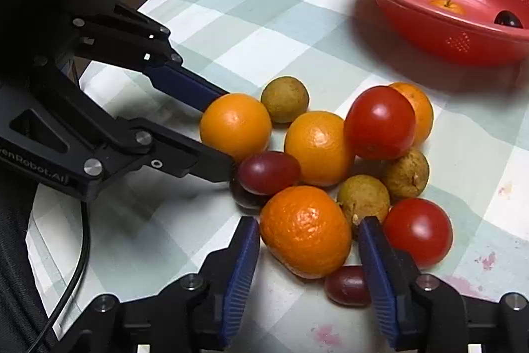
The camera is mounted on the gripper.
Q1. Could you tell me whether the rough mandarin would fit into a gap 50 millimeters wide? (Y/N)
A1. Y

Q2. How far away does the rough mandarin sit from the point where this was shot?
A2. approximately 114 millimeters

